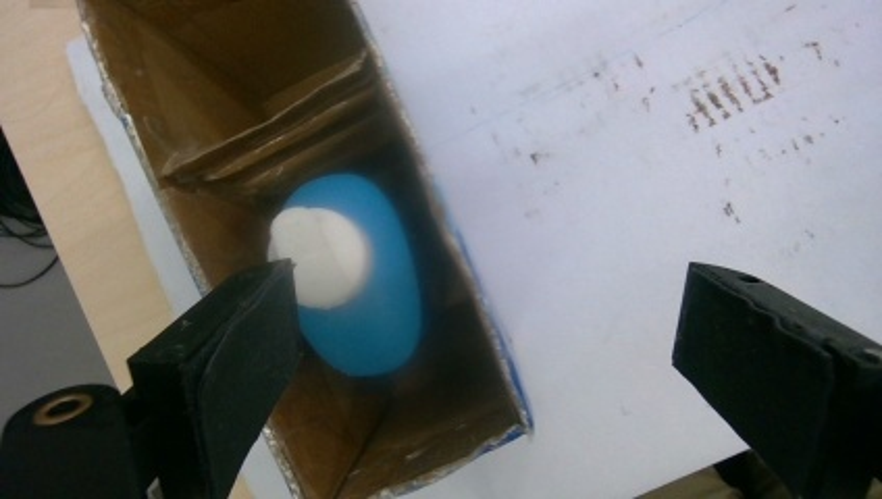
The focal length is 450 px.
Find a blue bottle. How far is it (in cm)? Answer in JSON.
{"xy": [365, 302], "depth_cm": 15.9}
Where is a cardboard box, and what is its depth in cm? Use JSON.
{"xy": [469, 344], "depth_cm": 32.6}
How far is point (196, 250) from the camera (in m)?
0.183
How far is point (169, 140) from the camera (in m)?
0.197
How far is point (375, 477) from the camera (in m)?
0.196
